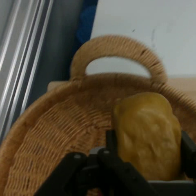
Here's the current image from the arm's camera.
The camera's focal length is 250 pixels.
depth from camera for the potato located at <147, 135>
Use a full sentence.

The estimated depth of the potato located at <147, 135> from the camera is 5.9 inches.

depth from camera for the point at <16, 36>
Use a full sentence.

The estimated depth of the point at <16, 36> from the camera is 19.1 inches.

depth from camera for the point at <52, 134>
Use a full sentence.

The estimated depth of the point at <52, 134> from the camera is 12.4 inches.

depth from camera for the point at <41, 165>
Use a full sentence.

The estimated depth of the point at <41, 165> from the camera is 12.2 inches.

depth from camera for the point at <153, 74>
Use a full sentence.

The estimated depth of the point at <153, 74> from the camera is 10.0 inches.

